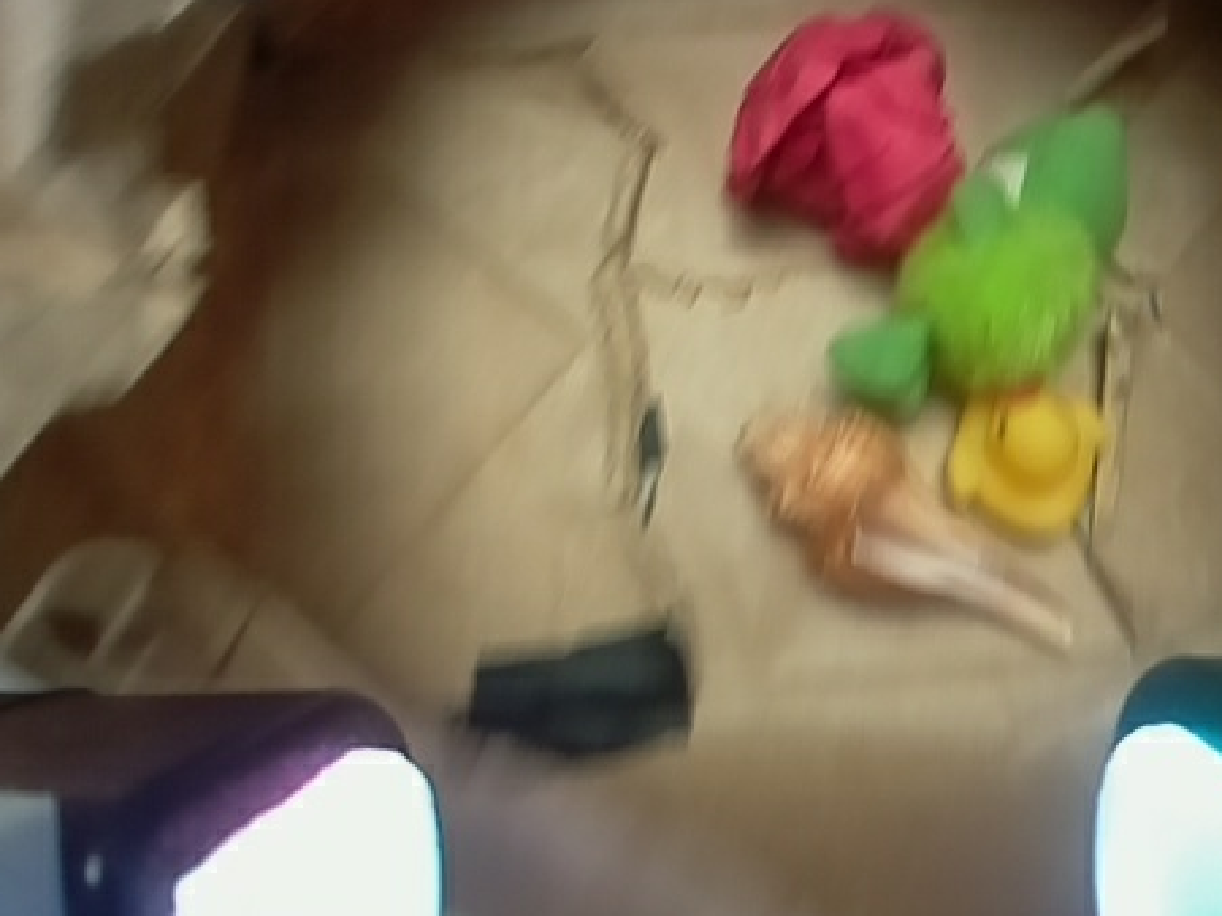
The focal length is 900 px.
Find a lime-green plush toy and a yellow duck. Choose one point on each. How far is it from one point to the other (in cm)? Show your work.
Lime-green plush toy: at (1001, 280), depth ~ 17.5 cm
Yellow duck: at (1025, 451), depth ~ 18.6 cm
Gap across the image ~ 3.5 cm
Depth gap = 18.6 - 17.5 = 1.1 cm
Distance = sqrt(gap across the image**2 + depth gap**2) = sqrt(3.5**2 + 1.1**2) = 3.7 cm
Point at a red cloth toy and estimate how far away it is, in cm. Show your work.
Location: (844, 134)
Opposite edges: (757, 77), (957, 180)
Span in the image = sqrt((957 - 757)**2 + (180 - 77)**2) = 225 px
Actual span ~ 4.7 cm
Depth = focal length * actual span / span in the image = 900 * 4.7 / 225 = 18.8 cm
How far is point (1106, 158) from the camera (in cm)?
17.9
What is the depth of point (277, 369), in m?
0.21
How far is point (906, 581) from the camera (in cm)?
19.5
